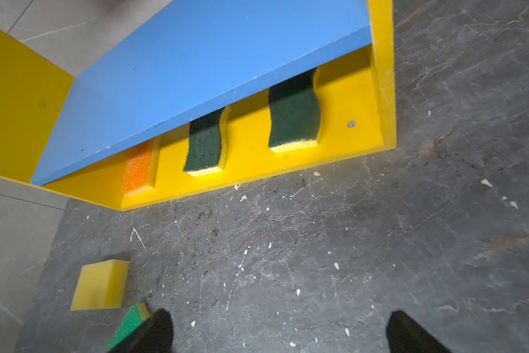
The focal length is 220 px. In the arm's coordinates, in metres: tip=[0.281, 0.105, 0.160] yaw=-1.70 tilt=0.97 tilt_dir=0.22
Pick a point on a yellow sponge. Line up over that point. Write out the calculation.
Yellow sponge: at (101, 285)
Spot straight below the gripper: (349, 307)
Error right in the picture ≈ -0.392 m
Error up in the picture ≈ 0.030 m
Picture right, in the arm's axes = (cos(yaw), sin(yaw)) = (cos(-1.70), sin(-1.70)) = (-0.129, -0.992)
Picture up, in the arm's axes = (-sin(yaw), cos(yaw)) = (0.992, -0.129)
Move = error right · picture right + error up · picture up = -0.392 · (-0.129, -0.992) + 0.030 · (0.992, -0.129) = (0.080, 0.385) m
Target = tip + move = (0.281, 0.105) + (0.080, 0.385) = (0.361, 0.490) m
Length of the move = √(0.080² + 0.385²) = 0.393 m
Lined up before the move (within 0.02 m)? 0.393 ≥ 0.02, so no
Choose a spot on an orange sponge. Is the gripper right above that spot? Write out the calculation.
Orange sponge: at (138, 181)
Spot straight below the gripper: (349, 307)
Error right in the picture ≈ -0.346 m
Error up in the picture ≈ 0.195 m
Picture right, in the arm's axes = (cos(yaw), sin(yaw)) = (cos(-1.70), sin(-1.70)) = (-0.129, -0.992)
Picture up, in the arm's axes = (-sin(yaw), cos(yaw)) = (0.992, -0.129)
Move = error right · picture right + error up · picture up = -0.346 · (-0.129, -0.992) + 0.195 · (0.992, -0.129) = (0.238, 0.318) m
Target = tip + move = (0.281, 0.105) + (0.238, 0.318) = (0.519, 0.423) m
Length of the move = √(0.238² + 0.318²) = 0.397 m
Lined up (within 0.02 m)? 0.397 ≥ 0.02, so no
